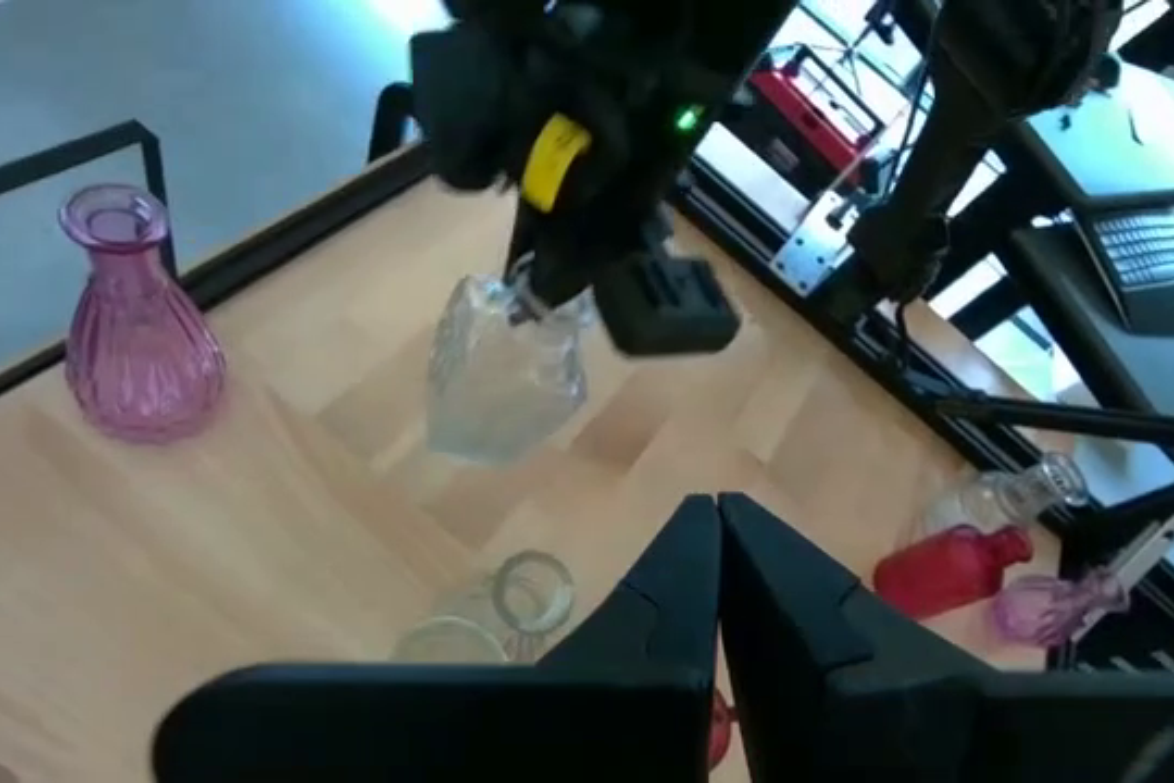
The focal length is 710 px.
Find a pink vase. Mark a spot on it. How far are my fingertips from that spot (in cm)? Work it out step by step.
Where the fingertips would meet: pixel (710, 521), depth ≈ 11.0 cm
Pink vase: pixel (144, 362), depth ≈ 33.7 cm
Ahead = object depth − fingertip depth = 33.7 − 11.0 = 22.7 cm
Right of the fingertips ≈ -25.3 cm
Down from the fingertips ≈ -3.7 cm
Total distance = √(ahead² + right² + down²) = √(22.7² + (-25.3)² + (-3.7)²) = 34.2 cm
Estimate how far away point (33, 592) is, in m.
0.321
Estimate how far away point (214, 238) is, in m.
1.373
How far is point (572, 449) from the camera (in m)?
0.536
